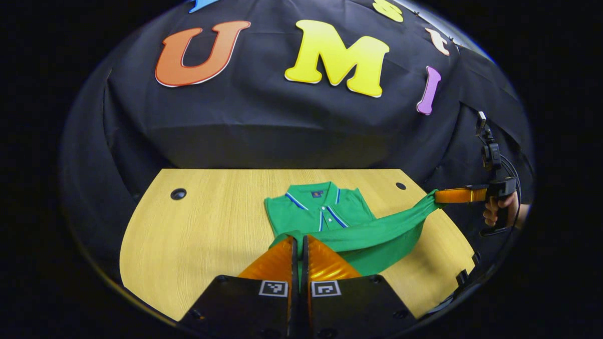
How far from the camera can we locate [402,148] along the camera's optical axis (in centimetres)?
61.3

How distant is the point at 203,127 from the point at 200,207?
10.13 inches

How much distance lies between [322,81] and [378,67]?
0.736 ft

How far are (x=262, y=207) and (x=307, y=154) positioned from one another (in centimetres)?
26.0

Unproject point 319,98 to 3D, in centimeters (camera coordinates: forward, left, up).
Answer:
(43.1, -5.2, 24.0)

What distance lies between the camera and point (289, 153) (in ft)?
1.708

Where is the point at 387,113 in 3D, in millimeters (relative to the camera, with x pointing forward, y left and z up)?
(504, -321, 239)

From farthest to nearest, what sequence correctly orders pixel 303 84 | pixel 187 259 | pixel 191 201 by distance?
pixel 303 84 → pixel 191 201 → pixel 187 259

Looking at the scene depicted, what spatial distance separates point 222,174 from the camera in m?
0.477

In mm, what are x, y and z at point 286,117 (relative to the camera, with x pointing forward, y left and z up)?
(444, 45, 171)

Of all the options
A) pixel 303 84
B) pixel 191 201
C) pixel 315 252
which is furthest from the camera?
pixel 303 84

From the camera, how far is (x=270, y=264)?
9.0 cm

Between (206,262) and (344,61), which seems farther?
(344,61)

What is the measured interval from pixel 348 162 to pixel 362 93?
0.302 m

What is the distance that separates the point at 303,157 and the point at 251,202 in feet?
0.825

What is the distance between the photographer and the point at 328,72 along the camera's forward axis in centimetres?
39.0

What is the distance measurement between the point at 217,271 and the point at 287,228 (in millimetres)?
184

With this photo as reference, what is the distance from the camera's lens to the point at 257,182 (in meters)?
0.466

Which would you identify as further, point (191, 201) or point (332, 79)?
point (332, 79)

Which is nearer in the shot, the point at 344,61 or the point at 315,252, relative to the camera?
the point at 315,252

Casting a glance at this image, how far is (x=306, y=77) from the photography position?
0.389m

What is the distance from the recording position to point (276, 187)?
0.461m

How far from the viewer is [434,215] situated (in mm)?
402
